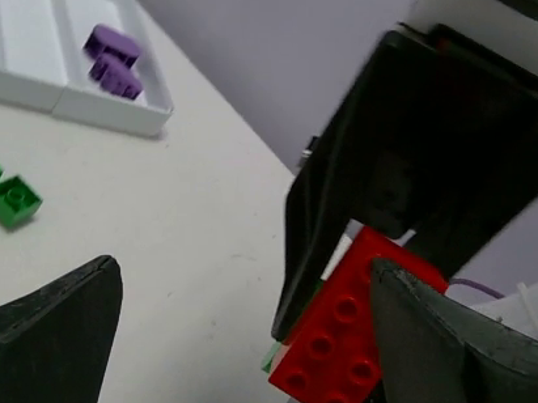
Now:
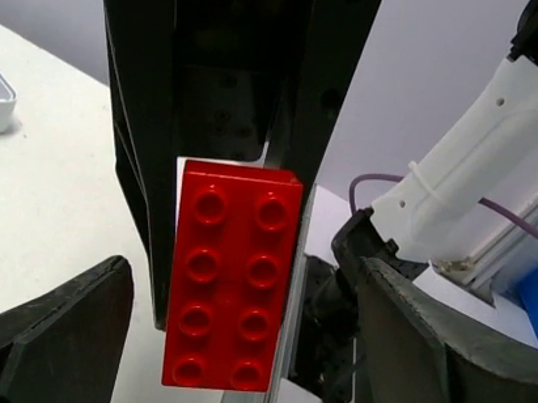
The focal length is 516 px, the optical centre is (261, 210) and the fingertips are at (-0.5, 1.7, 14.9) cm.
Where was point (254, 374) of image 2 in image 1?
out of view
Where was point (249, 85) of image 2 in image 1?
[413, 178]
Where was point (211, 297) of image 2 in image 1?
[339, 335]
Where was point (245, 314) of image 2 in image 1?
[358, 360]
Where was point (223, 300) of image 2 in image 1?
[346, 342]
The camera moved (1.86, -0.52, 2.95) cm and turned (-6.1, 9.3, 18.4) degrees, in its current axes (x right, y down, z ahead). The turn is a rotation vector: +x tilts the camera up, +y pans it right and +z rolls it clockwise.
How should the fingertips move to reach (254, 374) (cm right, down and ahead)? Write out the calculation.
Match in image 1: out of view, so can't triangulate
Depth by eye ≈ 14.7 cm
Right of the camera = (x - centre x) * depth / focal length = (254 - 261) * 14.7 / 516 = -0.2 cm
Down from the camera = (y - centre y) * depth / focal length = (374 - 210) * 14.7 / 516 = 4.7 cm
From the fingertips = (right, down, depth) - fingertips = (-0.2, 4.7, 14.7) - (-0.5, 1.7, 14.9) = (0.3, 3.0, -0.2) cm
If I closed now, would that point be between the fingertips? maybe
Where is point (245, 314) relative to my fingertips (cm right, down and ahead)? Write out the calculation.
Match in image 1: (358, 360)
Lens distortion: small
Corrected for the turn = (358, 360) rotated by (6.1, -9.3, -18.4) degrees = (305, 277)
Shift in x = 305 - 245 = 60 px
Pixels from centre = 305 - 261 = 44 px
Depth = (focal length * move right - pixels from centre * move ahead) / shift = (516 * 1.86 - 44 * 2.95) / 60 = (959.76 - 129.8) / 60 = 829.96 / 60 = 13.8 cm
Right of the camera = (x - centre x) * depth / focal length = (245 - 261) * 13.8 / 516 = -0.4 cm
Down from the camera = (y - centre y) * depth / focal length = (314 - 210) * 13.8 / 516 = 2.8 cm
From the fingertips = (right, down, depth) - fingertips = (-0.4, 2.8, 13.8) - (-0.5, 1.7, 14.9) = (0.1, 1.1, -1.1) cm
If I closed now, would that point be between the fingertips? yes
